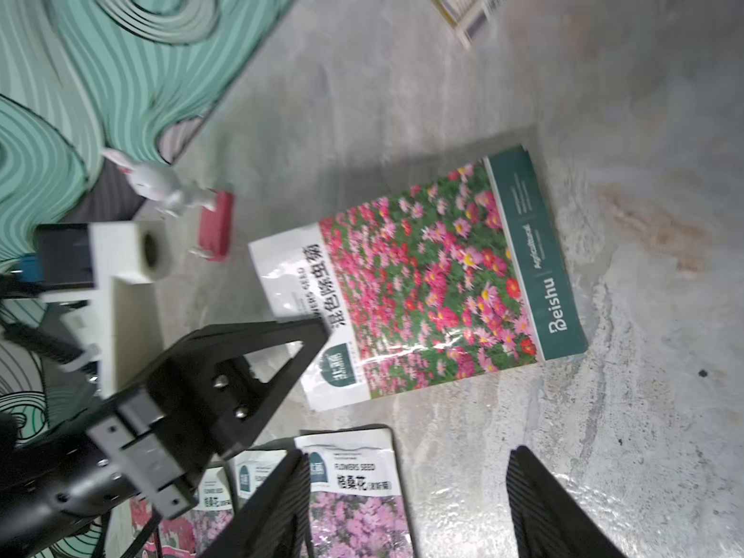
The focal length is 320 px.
### Please work out how wide the seed packet at 432,276 is.
14.1 cm

